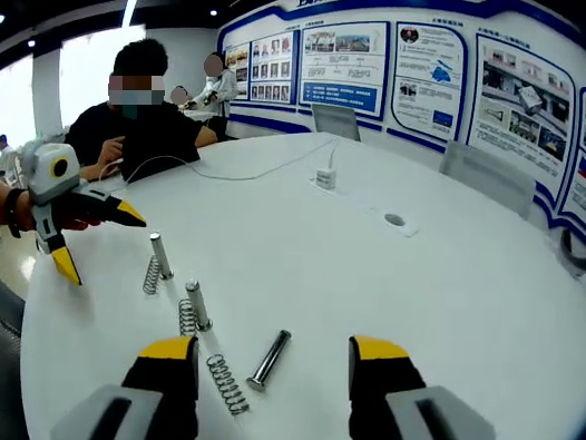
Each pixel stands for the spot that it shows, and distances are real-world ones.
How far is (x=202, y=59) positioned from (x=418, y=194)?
4630 mm

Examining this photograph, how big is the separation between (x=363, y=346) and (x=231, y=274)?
0.196 metres

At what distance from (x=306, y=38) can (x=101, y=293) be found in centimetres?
303.1

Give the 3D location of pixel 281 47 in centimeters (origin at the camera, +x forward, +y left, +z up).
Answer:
(254.0, 10.5, 232.4)

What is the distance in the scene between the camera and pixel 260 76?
304.9 centimetres

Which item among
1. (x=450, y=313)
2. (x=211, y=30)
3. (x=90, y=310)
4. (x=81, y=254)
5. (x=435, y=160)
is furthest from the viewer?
(x=211, y=30)

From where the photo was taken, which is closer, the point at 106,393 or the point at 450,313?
the point at 106,393

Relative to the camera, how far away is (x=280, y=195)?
447mm

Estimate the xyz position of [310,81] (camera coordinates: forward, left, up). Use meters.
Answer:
(2.448, -0.232, 1.638)

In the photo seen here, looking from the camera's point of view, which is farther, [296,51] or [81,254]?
[296,51]

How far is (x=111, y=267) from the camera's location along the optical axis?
0.233 m

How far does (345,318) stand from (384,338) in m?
0.046

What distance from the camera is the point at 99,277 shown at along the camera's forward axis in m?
0.214

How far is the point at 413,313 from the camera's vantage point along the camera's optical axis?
0.223m

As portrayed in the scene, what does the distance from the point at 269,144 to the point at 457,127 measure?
5.339ft

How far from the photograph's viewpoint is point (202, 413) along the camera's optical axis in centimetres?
12.0

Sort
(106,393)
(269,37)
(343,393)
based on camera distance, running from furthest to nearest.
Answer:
(269,37) → (343,393) → (106,393)

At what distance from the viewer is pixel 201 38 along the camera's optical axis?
323.9 cm

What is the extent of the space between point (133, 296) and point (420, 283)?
346 mm

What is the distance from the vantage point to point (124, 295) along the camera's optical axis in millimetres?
202

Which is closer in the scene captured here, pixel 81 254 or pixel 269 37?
pixel 81 254

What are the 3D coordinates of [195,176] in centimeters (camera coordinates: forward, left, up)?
(51.3, 22.7, 10.4)

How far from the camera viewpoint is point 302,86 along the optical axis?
100.55 inches
